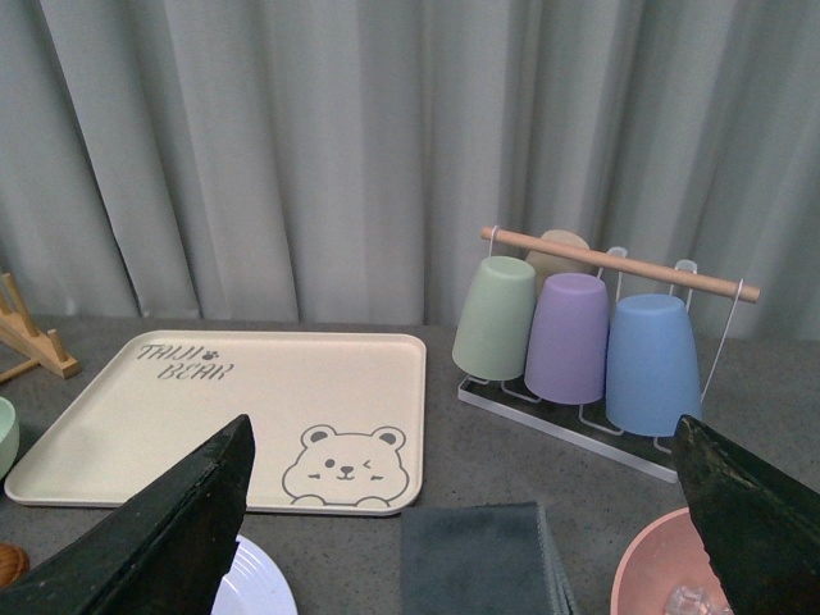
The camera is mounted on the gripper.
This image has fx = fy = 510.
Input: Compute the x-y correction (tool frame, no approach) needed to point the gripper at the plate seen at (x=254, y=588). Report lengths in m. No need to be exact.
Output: left: 0.12, then down: 0.27
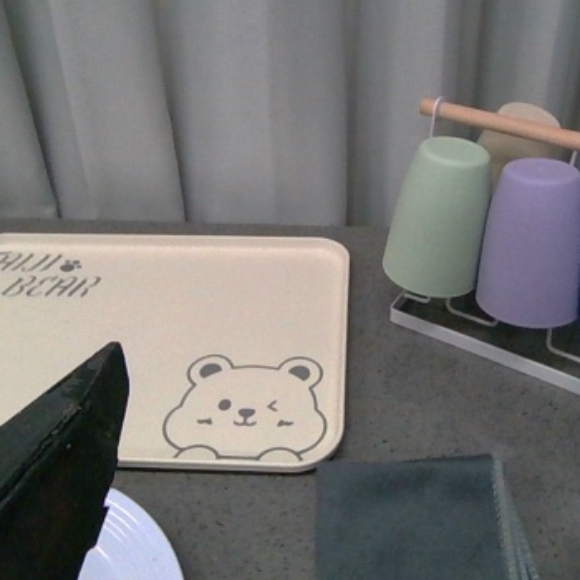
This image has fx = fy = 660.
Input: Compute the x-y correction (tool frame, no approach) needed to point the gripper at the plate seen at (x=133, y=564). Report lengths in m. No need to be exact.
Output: left: 0.11, then down: 0.27
